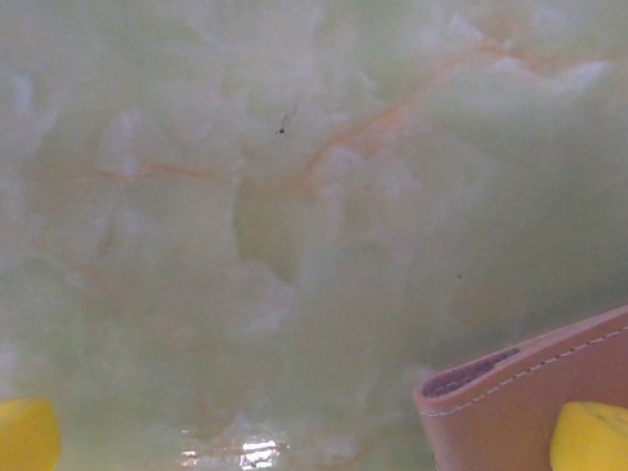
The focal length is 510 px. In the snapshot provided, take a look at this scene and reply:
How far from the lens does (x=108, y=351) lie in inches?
3.82

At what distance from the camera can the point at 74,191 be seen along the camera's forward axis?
0.305 feet

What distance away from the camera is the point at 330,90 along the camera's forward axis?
0.305 feet

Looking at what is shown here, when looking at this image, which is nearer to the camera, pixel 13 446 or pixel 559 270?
pixel 13 446

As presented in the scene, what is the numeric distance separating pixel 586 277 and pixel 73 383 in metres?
0.103

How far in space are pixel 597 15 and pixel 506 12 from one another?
1.7 cm

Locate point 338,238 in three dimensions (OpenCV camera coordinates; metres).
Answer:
(0.005, 0.001, 0.096)

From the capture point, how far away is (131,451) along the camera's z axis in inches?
3.93

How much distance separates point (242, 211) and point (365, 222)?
0.023m

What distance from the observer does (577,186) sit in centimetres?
9.8

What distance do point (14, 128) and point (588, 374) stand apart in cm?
11.4

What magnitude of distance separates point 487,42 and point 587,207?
0.037m

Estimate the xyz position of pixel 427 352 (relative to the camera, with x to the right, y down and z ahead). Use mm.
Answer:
(22, 23, 100)

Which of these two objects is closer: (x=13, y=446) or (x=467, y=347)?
(x=13, y=446)

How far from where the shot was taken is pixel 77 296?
95 millimetres

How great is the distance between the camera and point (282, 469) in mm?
102

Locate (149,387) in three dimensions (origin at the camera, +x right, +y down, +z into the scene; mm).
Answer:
(-33, 30, 98)

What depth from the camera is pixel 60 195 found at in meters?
0.093

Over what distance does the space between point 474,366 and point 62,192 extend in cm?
8.5

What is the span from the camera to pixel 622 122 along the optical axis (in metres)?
0.096
